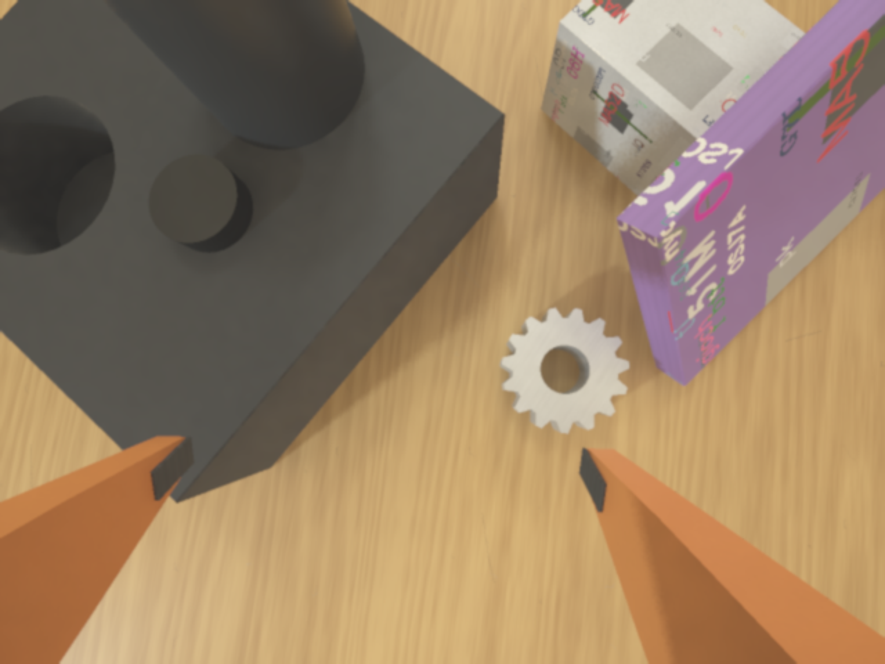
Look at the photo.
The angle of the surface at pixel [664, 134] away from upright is 0°.
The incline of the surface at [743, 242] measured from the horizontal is 56°.
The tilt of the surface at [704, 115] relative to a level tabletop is 0°.
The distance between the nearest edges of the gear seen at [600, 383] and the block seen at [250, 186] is 4 cm.
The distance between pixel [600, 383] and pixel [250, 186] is 12 cm.
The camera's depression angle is 82°.
